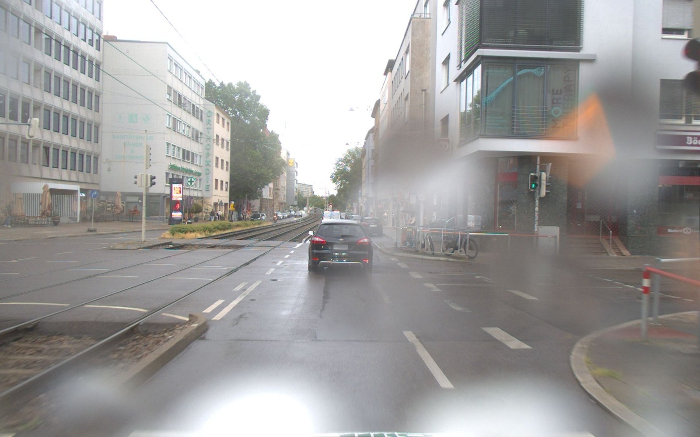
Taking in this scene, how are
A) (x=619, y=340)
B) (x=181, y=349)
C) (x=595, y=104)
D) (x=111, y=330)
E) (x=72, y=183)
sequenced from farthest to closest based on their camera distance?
(x=72, y=183) → (x=595, y=104) → (x=111, y=330) → (x=619, y=340) → (x=181, y=349)

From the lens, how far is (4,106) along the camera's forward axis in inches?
1899

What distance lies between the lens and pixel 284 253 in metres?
24.1

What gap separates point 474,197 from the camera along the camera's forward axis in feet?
93.9

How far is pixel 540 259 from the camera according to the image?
21.7 metres

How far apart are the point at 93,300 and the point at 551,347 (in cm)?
793

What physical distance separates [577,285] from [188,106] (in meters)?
71.2

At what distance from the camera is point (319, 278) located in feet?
50.2

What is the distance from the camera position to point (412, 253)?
78.8 ft

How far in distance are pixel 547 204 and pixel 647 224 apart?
4.07 metres

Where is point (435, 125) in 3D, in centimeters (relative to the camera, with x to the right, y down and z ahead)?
(499, -528, 3658)

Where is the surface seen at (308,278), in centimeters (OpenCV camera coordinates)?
(-119, 151, 1467)

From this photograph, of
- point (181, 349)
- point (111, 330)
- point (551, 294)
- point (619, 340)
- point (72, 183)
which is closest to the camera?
point (181, 349)

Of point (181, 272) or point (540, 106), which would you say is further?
point (540, 106)

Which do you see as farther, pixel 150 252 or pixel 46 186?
pixel 46 186

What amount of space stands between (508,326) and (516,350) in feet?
5.86

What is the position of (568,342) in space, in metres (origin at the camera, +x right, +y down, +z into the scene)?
(2.67, 1.53, 7.40)

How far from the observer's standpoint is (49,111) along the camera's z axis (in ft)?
181

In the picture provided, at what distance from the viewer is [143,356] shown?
22.4ft

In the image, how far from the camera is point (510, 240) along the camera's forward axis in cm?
2362

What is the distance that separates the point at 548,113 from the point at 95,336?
18.8 metres

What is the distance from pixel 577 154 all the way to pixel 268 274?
13727 millimetres

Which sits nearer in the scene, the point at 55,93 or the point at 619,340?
the point at 619,340
